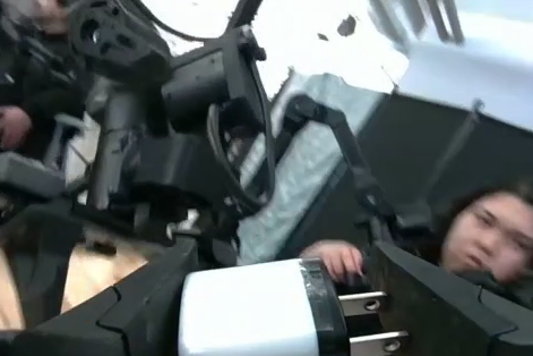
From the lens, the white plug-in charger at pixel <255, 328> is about 0.07 meters away.
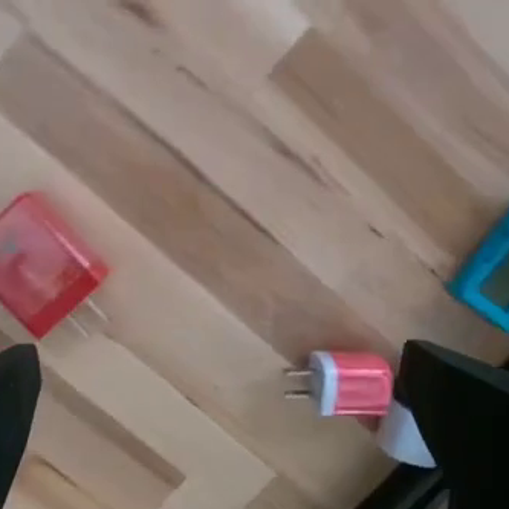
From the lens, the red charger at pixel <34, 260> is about 0.23 meters away.
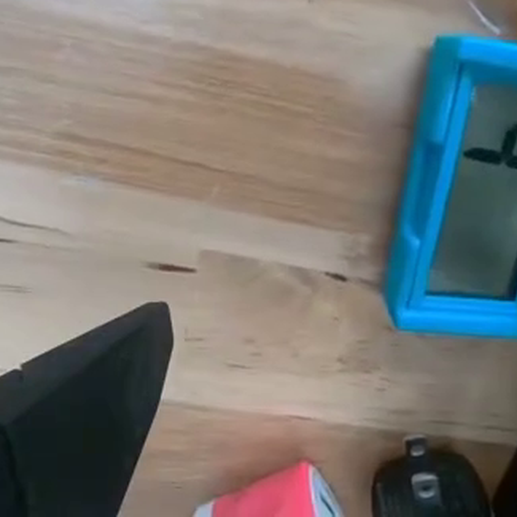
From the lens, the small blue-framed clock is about 0.11 meters away.
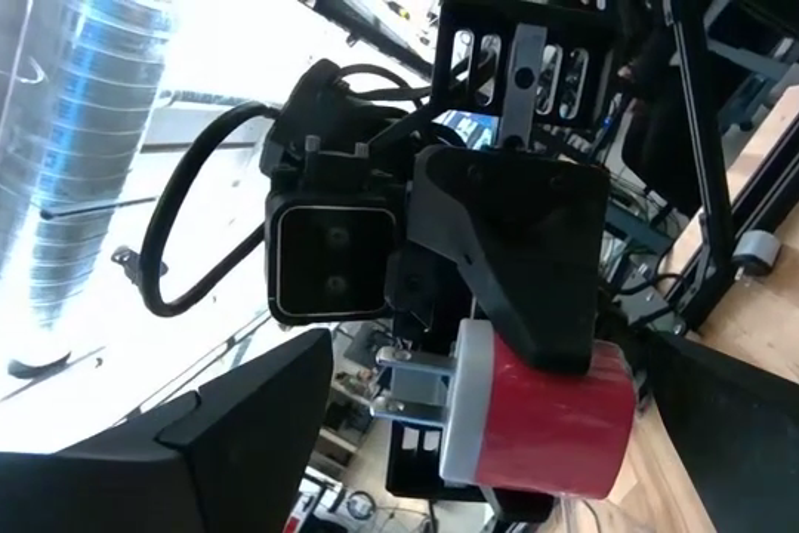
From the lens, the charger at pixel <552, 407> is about 0.09 meters away.
